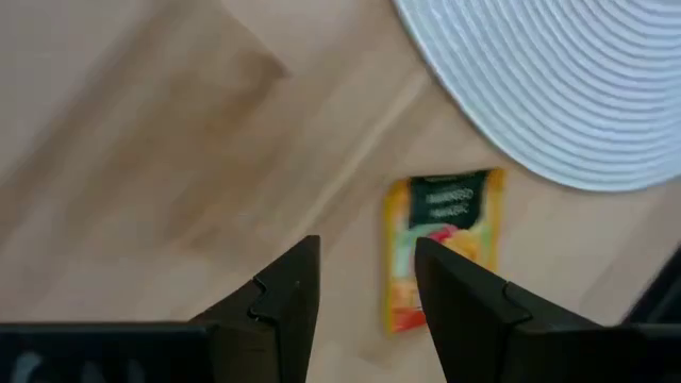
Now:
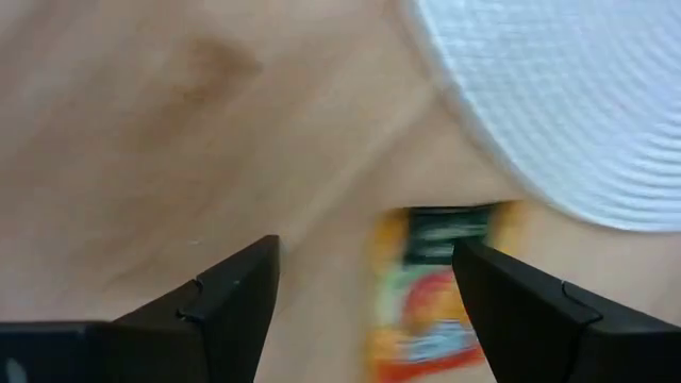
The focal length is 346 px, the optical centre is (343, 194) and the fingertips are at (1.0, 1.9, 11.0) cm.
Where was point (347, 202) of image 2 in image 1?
[363, 175]
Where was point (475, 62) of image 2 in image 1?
[453, 59]
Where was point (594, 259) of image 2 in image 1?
[566, 218]
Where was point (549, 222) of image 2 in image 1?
[528, 185]
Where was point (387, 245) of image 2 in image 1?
[395, 209]
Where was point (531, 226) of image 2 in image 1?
[513, 189]
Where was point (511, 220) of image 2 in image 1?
[496, 185]
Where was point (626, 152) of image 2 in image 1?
[584, 125]
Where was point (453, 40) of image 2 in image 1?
[435, 43]
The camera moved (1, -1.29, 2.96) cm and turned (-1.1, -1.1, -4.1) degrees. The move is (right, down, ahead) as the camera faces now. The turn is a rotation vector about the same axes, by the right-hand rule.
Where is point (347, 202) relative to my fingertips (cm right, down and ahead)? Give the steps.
Same point in image 1: (363, 175)
Lens distortion: small
Corrected for the turn = (363, 175) rotated by (1.1, 1.1, 4.1) degrees = (371, 170)
Shift in y = 170 - 202 = -32 px
Pixels from centre = 170 - 194 = -24 px
Depth = (focal length * move down - pixels from centre * move ahead) / shift = (346 * (-1.29) - (-24) * 2.96) / (-32) = (-446.34 - (-71.04)) / (-32) = -375.3 / (-32) = 11.7 cm
Right of the camera = (x - centre x) * depth / focal length = (347 - 343) * 11.7 / 346 = 0.1 cm
Down from the camera = (y - centre y) * depth / focal length = (202 - 194) * 11.7 / 346 = 0.3 cm
Offset = (right, down, depth) - fingertips = (0.1, 0.3, 11.7) - (1.0, 1.9, 11.0) = (-0.9, -1.6, 0.7) cm
Would the fingertips close on that exact spot? maybe
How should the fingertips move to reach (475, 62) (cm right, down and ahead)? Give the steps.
Same point in image 1: (453, 59)
Lens distortion: small
Corrected for the turn = (453, 59) rotated by (1.1, 1.1, 4.1) degrees = (471, 59)
Shift in x = 471 - 475 = -4 px, too small to triangulate
Depth ≈ 11.4 cm
Right of the camera = (x - centre x) * depth / focal length = (475 - 343) * 11.4 / 346 = 4.3 cm
Down from the camera = (y - centre y) * depth / focal length = (62 - 194) * 11.4 / 346 = -4.3 cm
Offset = (right, down, depth) - fingertips = (4.3, -4.3, 11.4) - (1.0, 1.9, 11.0) = (3.3, -6.2, 0.4) cm
Would the fingertips close on that exact spot? no
